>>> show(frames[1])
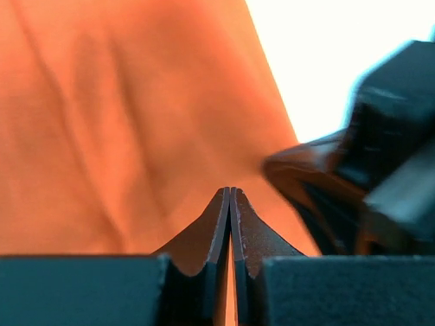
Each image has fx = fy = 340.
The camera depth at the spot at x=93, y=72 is 0.15 m.
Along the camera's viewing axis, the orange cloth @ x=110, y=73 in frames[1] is 0.16 m out.
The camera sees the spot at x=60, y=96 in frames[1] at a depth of 0.15 m.
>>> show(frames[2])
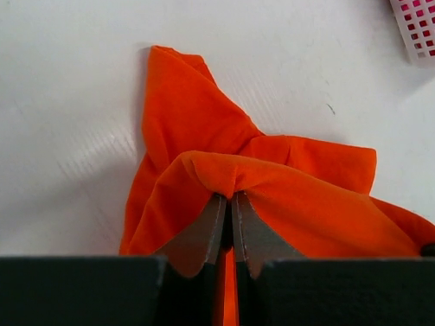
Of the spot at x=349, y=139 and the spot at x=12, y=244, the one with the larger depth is the spot at x=349, y=139.
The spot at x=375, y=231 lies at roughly 0.20 m from the camera.
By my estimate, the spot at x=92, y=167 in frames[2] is 0.20 m from the camera.
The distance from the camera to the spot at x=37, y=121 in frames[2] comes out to 0.19 m.
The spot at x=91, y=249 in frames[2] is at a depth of 0.20 m.
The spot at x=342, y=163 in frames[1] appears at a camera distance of 0.09 m.
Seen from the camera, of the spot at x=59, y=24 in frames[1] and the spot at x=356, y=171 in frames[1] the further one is the spot at x=59, y=24 in frames[1].
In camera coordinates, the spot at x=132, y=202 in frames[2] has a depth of 0.21 m.
